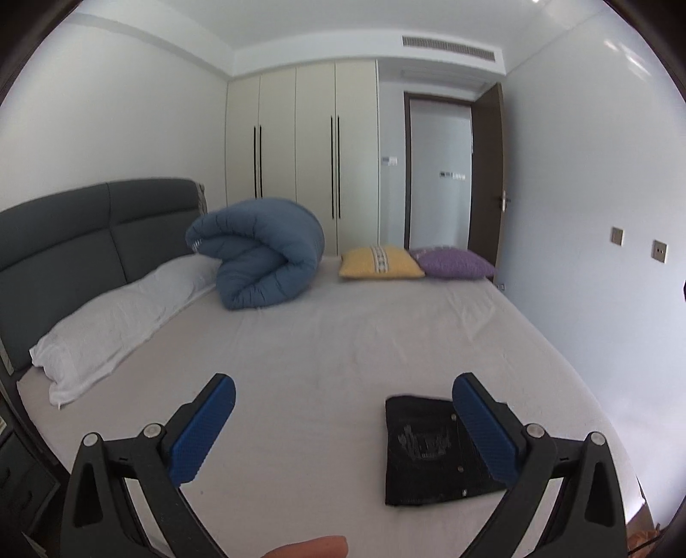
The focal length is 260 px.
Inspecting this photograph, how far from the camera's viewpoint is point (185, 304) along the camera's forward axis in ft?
3.556

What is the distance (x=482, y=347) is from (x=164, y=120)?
8.288 feet

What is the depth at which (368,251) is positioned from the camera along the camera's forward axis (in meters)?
1.414

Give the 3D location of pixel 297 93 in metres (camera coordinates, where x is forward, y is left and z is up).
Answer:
(2.060, 0.453, 2.004)

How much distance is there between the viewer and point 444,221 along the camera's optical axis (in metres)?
3.279

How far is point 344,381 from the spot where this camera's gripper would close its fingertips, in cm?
53.7

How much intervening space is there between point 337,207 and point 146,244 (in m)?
1.741

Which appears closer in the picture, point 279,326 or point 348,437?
point 348,437

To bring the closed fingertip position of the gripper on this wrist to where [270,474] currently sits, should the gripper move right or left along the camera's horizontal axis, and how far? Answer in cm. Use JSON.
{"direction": "left", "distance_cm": 12.9}

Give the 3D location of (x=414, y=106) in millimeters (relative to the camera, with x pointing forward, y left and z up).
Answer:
(2726, -952, 2458)

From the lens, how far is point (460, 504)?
0.976ft

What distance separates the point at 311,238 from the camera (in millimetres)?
1132

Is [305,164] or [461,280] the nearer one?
[461,280]

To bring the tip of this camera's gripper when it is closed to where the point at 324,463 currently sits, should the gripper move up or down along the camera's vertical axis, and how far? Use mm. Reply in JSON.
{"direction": "down", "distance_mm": 277}

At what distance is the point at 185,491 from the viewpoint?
1.016 feet

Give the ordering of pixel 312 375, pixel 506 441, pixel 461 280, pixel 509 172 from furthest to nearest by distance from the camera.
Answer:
pixel 509 172
pixel 461 280
pixel 312 375
pixel 506 441

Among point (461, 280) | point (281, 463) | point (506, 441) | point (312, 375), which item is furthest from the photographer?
point (461, 280)

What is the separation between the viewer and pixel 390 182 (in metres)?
2.898

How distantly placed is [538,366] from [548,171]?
1.839m

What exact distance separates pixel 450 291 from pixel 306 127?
6.904 feet

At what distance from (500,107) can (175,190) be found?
295.5 cm

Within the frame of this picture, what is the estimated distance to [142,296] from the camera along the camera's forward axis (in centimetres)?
94.4

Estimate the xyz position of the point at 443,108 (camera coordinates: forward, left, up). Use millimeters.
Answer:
(2681, -1348, 2465)

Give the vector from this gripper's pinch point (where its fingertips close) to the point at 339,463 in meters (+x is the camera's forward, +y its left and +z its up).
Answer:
(0.278, 0.005, -0.276)

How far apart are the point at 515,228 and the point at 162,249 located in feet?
9.525

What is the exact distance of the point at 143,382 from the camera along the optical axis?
574 millimetres
